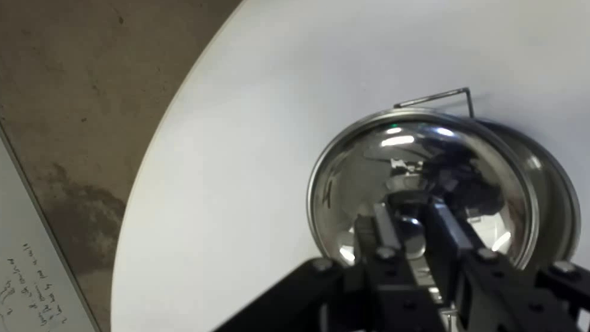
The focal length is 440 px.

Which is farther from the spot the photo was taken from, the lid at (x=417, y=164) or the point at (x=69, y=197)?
The point at (x=69, y=197)

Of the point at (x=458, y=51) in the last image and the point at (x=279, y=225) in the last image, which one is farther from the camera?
The point at (x=279, y=225) in the last image

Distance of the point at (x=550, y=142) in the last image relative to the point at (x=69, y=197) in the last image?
Roughly 1593mm

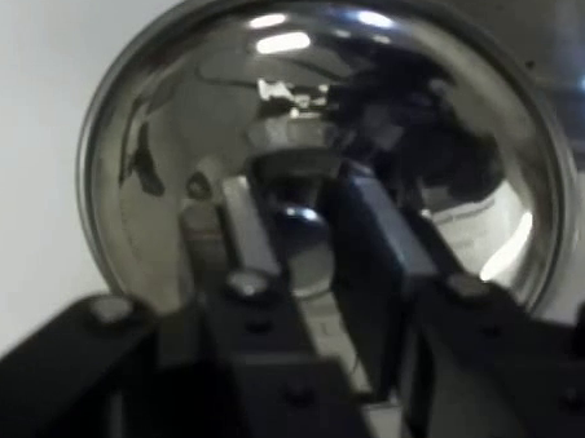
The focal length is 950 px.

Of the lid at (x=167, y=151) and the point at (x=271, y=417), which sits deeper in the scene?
The lid at (x=167, y=151)

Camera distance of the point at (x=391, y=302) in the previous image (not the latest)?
Roughly 96mm

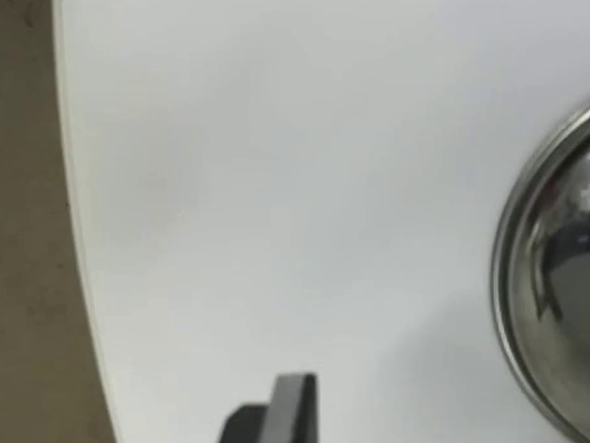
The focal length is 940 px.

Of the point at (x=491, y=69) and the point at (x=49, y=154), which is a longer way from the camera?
The point at (x=49, y=154)

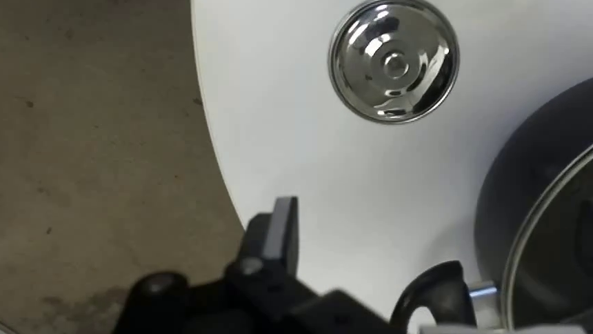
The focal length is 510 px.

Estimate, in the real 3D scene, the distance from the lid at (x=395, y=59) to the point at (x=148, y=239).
Roughly 1153mm

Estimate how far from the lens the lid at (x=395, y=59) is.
Roughly 361mm

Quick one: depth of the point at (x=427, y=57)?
Roughly 359mm

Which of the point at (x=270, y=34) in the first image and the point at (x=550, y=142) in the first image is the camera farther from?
The point at (x=270, y=34) in the first image

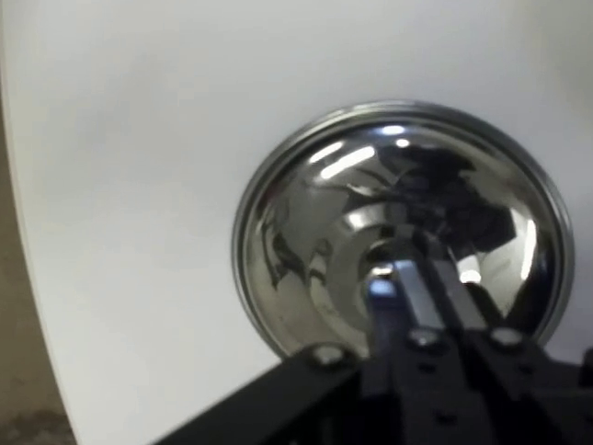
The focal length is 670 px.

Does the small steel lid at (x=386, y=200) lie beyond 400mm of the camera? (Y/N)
N

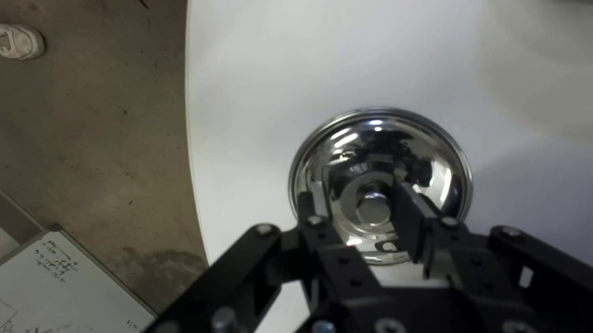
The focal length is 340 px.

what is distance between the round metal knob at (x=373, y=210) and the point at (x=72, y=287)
Roughly 1509mm

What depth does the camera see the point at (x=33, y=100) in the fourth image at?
Roughly 1251mm

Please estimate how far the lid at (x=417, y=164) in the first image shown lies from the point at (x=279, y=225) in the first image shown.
Roughly 129mm

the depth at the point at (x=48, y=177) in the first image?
Roughly 1532mm

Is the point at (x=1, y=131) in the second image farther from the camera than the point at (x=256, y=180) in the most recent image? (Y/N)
Y

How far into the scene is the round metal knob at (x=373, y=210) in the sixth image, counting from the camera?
Roughly 173mm

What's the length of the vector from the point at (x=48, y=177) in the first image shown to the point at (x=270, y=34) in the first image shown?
Roughly 1516mm

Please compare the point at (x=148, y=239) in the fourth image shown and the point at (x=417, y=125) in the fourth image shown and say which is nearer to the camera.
The point at (x=417, y=125) in the fourth image shown

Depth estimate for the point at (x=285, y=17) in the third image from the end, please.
Roughly 365mm

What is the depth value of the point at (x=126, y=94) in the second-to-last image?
Roughly 197mm

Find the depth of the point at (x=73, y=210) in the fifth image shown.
Roughly 216mm

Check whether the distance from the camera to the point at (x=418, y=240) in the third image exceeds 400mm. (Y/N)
N

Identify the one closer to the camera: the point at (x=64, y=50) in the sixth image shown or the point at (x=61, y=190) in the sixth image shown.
The point at (x=64, y=50) in the sixth image shown

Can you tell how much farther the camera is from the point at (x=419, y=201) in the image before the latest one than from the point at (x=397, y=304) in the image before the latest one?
Roughly 31mm

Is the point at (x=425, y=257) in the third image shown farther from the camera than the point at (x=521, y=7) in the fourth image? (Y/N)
N

